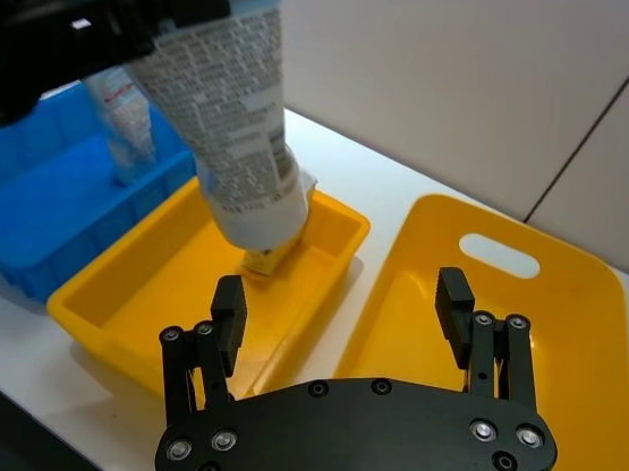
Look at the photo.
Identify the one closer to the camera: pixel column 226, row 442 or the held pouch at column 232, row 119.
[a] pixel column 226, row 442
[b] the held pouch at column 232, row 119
a

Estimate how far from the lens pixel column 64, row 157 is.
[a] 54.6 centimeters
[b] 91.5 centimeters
a

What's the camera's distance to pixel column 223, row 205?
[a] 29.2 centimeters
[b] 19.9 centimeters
b

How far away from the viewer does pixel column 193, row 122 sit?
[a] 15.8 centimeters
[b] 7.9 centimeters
a

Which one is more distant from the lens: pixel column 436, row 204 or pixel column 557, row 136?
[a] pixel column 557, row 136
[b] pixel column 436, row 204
a

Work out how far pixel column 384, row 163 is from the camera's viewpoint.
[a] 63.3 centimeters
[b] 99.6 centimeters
a

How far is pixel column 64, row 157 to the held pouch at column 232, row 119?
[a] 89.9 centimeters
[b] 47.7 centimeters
b

